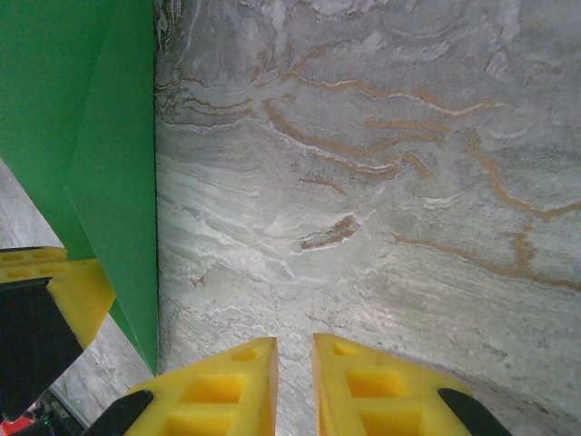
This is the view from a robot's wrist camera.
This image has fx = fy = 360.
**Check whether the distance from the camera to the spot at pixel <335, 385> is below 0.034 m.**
No.

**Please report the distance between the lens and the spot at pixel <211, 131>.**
About 0.142 m.

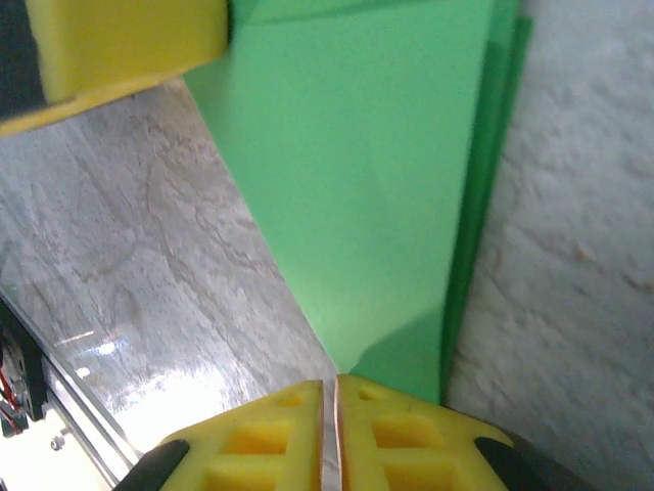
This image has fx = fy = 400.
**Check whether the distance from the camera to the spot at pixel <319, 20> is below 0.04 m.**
No.

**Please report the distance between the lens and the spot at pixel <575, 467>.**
About 0.064 m.

